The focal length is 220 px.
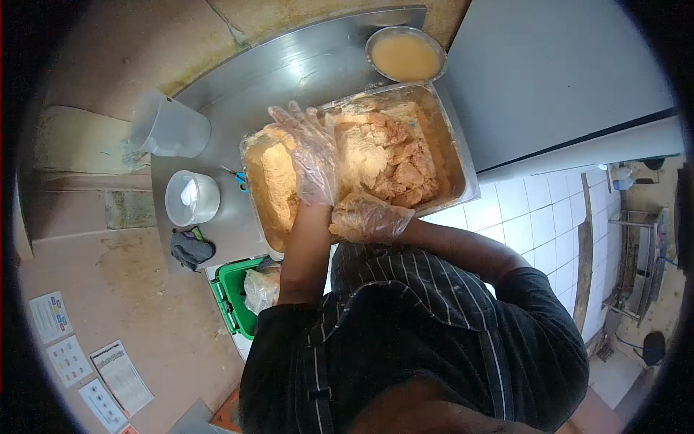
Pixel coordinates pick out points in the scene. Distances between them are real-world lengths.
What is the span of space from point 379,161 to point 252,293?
0.813m

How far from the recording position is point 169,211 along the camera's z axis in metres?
0.520

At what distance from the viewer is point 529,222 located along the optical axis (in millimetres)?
1399

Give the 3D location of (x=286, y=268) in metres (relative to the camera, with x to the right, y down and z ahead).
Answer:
(-0.123, 0.088, 0.381)

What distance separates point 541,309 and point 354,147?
47.1 cm

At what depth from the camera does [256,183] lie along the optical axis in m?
0.537

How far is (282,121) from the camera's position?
37.2 centimetres

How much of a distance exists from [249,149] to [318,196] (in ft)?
0.934

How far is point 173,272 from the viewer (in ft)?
3.942

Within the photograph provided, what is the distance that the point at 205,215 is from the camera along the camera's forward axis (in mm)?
538

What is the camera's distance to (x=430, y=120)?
53.7cm

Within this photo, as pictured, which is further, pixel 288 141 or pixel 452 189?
pixel 452 189

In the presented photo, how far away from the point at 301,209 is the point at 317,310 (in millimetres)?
177

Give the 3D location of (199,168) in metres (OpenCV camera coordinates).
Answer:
(-0.540, -0.176, 0.626)

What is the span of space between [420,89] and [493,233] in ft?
4.494

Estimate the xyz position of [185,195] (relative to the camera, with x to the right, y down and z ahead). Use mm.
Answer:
(-556, -78, 576)

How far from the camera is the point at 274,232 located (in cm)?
56.5

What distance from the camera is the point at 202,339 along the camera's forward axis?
4.127ft

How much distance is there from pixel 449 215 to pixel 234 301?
4.674 ft
